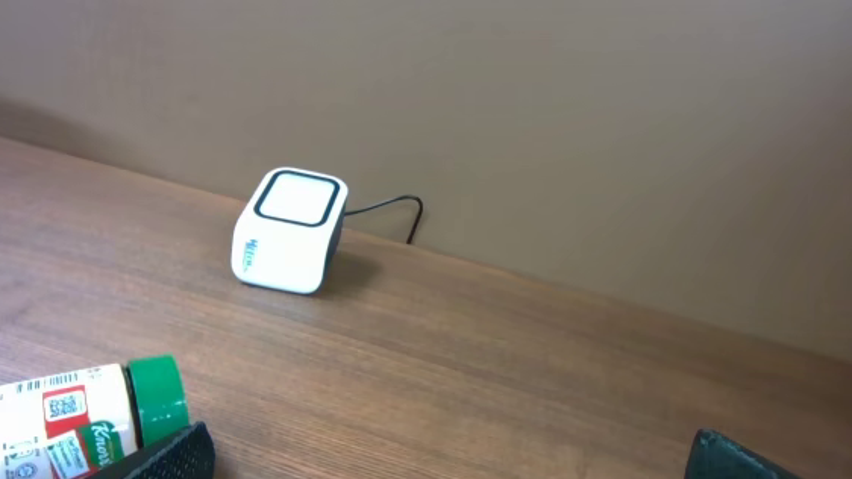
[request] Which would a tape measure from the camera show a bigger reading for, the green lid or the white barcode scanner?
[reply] the white barcode scanner
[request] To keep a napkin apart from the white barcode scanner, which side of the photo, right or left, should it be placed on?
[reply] right
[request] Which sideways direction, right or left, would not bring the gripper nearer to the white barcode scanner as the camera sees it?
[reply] right
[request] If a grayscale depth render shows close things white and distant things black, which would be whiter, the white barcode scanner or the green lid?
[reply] the green lid
